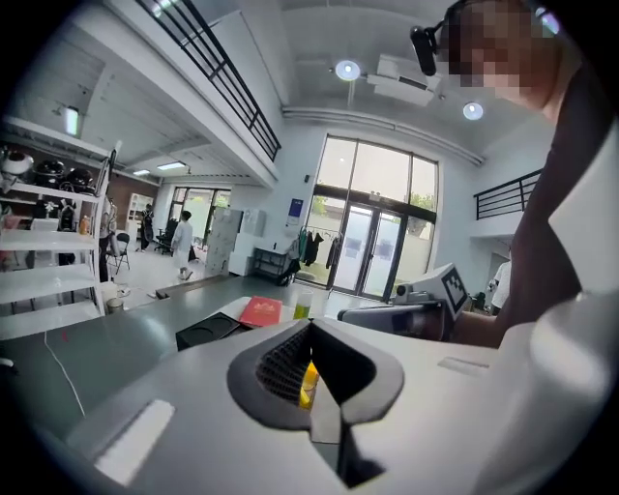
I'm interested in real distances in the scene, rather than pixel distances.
Distance from pixel (305, 170) to pixel (374, 260)? Reply in plain English. ~303 centimetres
what depth is pixel (305, 170) at
Reply in plain English. Looks like 366 centimetres.
Tell me: pixel (374, 260) or pixel (203, 210), which is nearer the camera? Reply in plain English. Pixel (374, 260) is closest.
How far is pixel (281, 148) from where the picture was taken? Reply in plain English. It's roughly 375 centimetres from the lens.
Which is the more faraway one, pixel (291, 295) or pixel (287, 114)? Reply in plain English. I think pixel (287, 114).
depth from camera for pixel (228, 268)
Reply in plain English. Somewhere near 343 centimetres.
